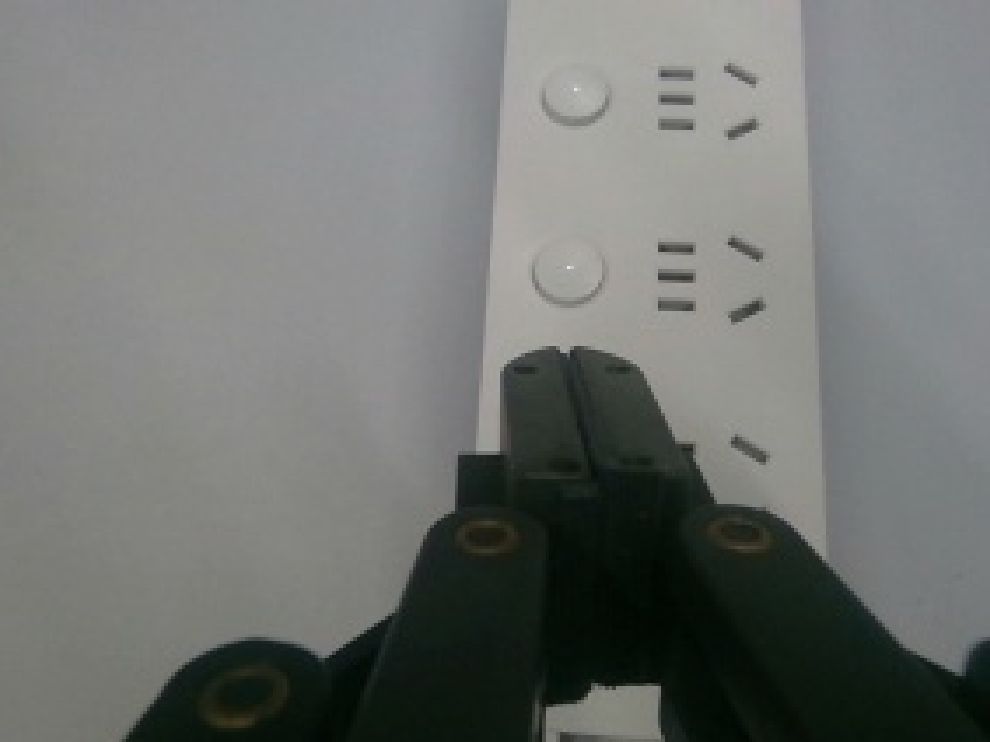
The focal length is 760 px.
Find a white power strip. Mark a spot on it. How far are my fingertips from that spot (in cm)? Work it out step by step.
Where the fingertips would meet: at (541, 422), depth ≈ 11.2 cm
White power strip: at (648, 267), depth ≈ 15.6 cm
Ahead = object depth - fingertip depth = 15.6 - 11.2 = 4.4 cm
Right of the fingertips ≈ 2.6 cm
Down from the fingertips ≈ -2.8 cm
Distance = √(ahead² + right² + down²) = √(4.4² + 2.6² + (-2.8)²) = 5.8 cm
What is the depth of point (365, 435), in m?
0.182
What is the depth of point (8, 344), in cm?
19.2
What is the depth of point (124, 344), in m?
0.191
